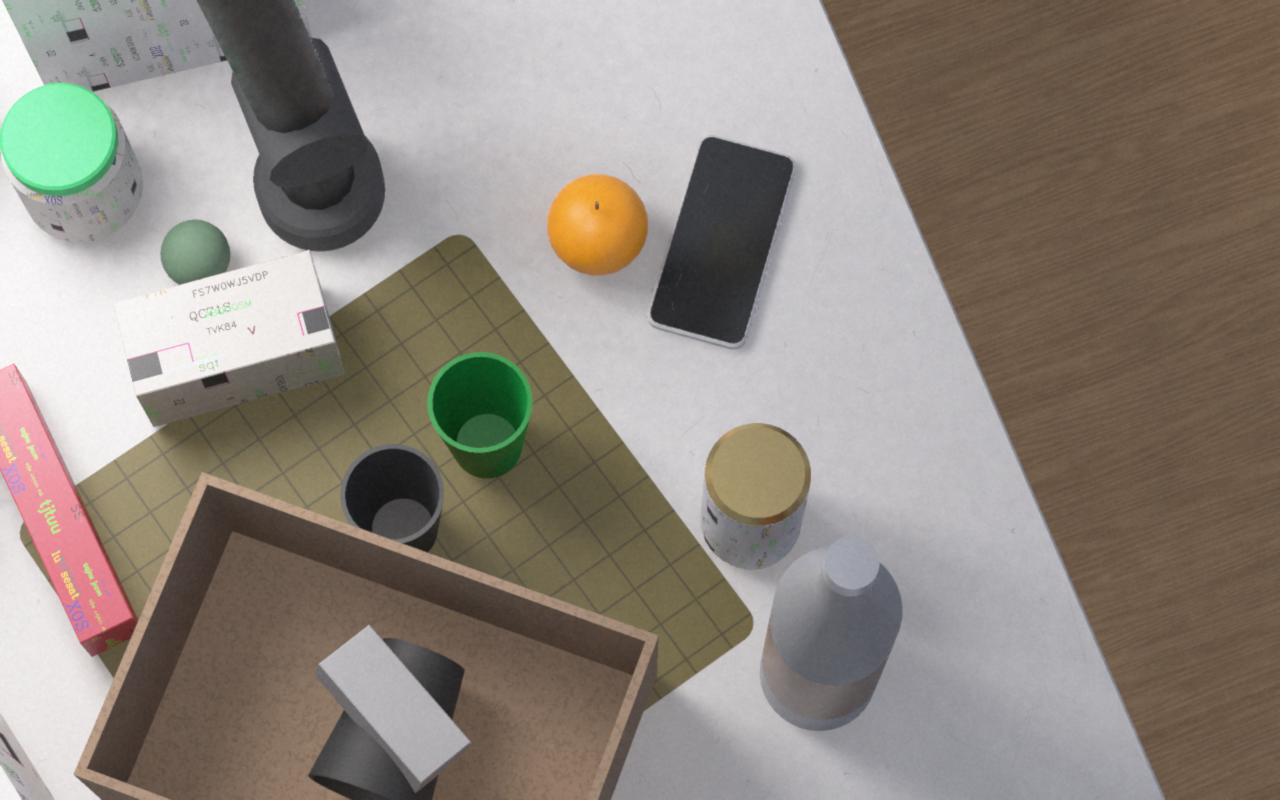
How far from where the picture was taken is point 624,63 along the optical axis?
78.25 inches

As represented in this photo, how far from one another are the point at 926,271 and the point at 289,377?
1.420 feet

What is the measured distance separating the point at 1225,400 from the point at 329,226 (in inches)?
39.64

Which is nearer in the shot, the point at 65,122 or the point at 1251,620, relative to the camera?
the point at 65,122

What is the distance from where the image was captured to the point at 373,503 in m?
1.87

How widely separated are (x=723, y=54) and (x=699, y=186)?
103mm

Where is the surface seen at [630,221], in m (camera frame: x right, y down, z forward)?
(-0.006, -0.117, 1.895)

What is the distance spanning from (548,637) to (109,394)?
34.2 cm

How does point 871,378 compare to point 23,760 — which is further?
point 871,378

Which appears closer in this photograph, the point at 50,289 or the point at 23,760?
the point at 23,760

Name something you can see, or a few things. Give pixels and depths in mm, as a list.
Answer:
- can [754, 495]: 1771 mm
- jar [70, 162]: 1861 mm

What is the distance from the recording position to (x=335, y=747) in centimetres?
177.8

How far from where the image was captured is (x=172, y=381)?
72.62 inches

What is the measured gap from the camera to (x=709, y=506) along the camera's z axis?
70.72 inches

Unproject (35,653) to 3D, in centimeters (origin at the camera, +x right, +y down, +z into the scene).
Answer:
(-39.2, 16.4, 186.6)

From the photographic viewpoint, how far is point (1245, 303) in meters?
2.62

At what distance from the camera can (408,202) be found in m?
1.96

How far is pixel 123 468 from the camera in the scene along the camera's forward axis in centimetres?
190.2
